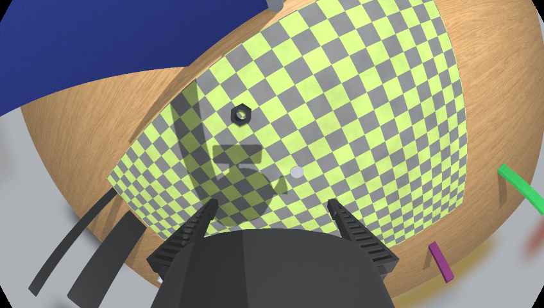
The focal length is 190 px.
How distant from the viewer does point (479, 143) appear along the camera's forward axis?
1047mm

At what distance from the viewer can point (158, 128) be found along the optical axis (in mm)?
274

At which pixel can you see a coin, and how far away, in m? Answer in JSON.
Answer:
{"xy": [297, 172], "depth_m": 0.289}

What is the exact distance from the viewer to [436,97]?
214mm

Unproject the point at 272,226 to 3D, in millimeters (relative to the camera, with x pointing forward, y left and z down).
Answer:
(351, -1, 142)

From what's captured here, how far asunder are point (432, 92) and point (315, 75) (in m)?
0.201

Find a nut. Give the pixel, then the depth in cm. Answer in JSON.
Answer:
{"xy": [238, 119], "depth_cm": 25.2}

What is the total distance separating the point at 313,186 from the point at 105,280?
7.219 ft

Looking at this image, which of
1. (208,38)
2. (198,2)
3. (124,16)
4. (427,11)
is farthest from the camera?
(208,38)

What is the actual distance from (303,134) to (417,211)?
32.6cm

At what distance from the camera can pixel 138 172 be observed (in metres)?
0.322

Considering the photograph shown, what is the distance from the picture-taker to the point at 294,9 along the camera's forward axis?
84.7 cm

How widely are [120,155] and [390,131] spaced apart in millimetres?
1982

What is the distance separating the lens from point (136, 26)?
349mm

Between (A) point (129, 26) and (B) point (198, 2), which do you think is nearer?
(A) point (129, 26)

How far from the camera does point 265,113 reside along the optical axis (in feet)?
0.833

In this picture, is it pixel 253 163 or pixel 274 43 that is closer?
pixel 274 43

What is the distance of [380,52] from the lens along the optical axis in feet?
0.658

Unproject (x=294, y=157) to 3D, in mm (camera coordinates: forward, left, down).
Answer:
(280, -33, 5)
